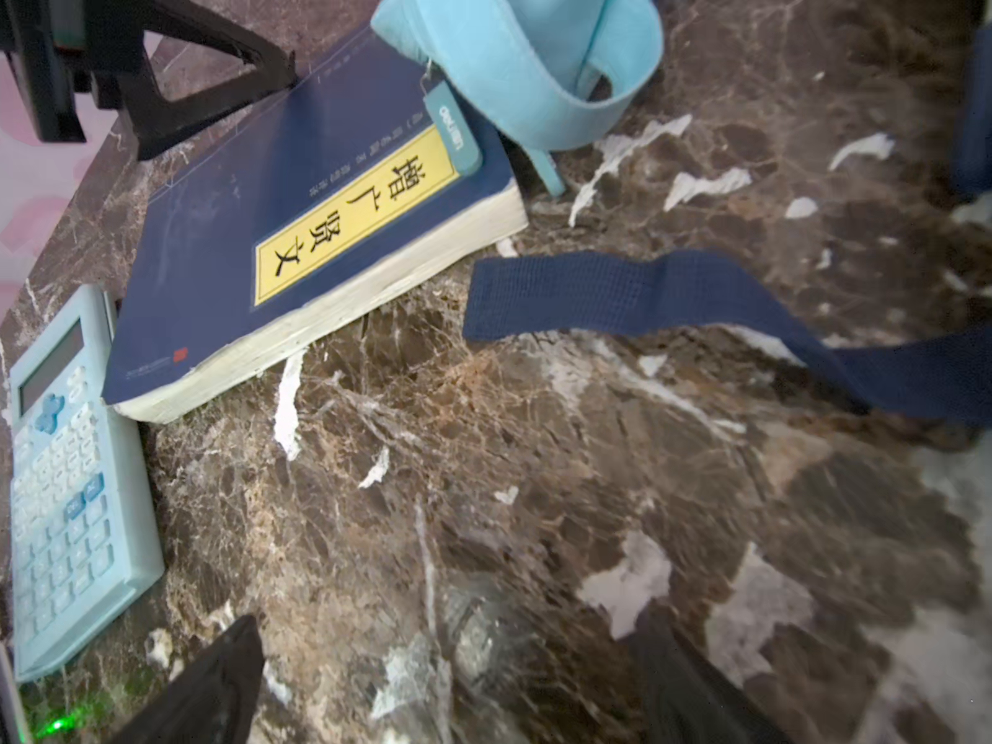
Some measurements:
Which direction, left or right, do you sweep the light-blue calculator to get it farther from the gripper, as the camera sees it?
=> left
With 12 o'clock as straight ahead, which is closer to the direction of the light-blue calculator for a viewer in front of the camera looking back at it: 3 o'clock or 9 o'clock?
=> 3 o'clock
